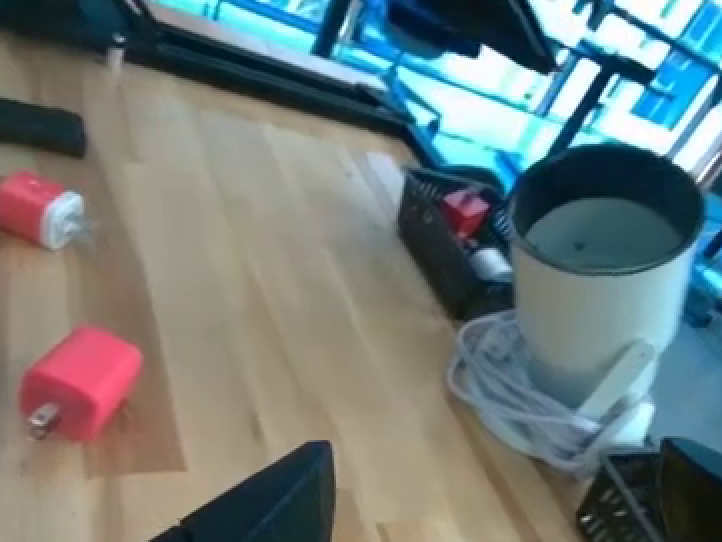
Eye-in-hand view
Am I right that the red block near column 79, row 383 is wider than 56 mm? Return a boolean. False
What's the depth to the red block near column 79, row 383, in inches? Around 10.7 in.
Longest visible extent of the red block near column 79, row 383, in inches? Around 2.0 in.
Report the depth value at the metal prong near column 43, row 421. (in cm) Around 27.2 cm.
